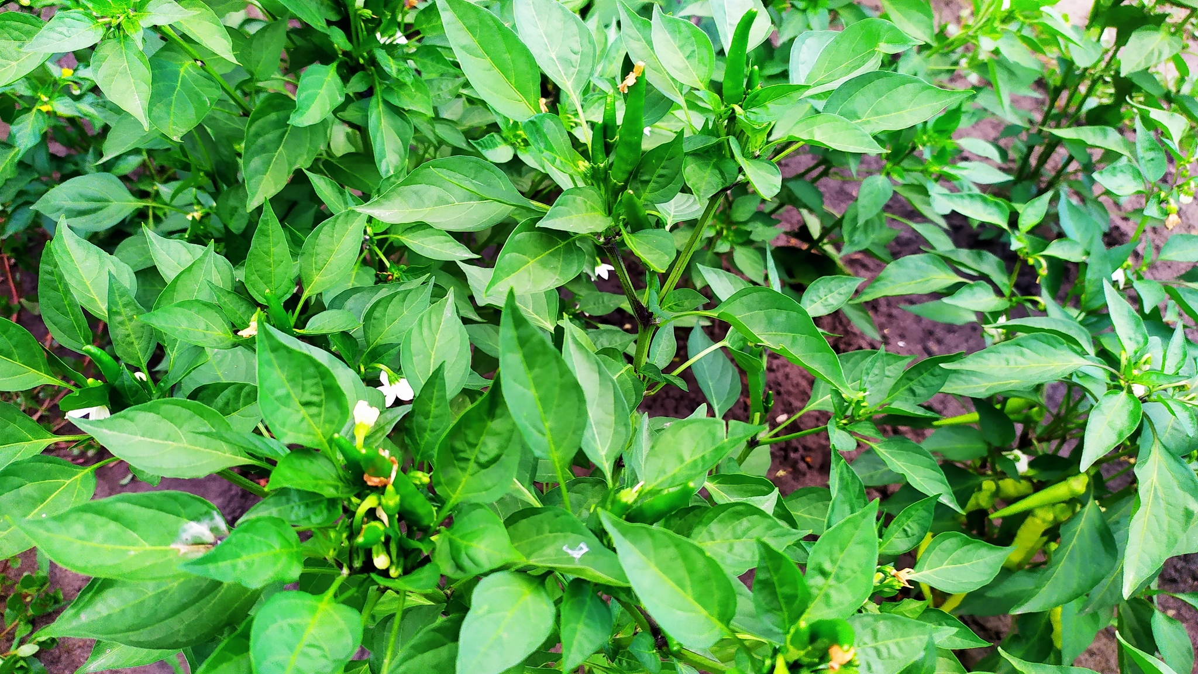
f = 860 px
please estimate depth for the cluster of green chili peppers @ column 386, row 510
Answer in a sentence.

I'd say 13 inches.

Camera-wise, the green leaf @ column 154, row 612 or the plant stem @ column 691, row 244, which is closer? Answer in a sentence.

That would be the green leaf.

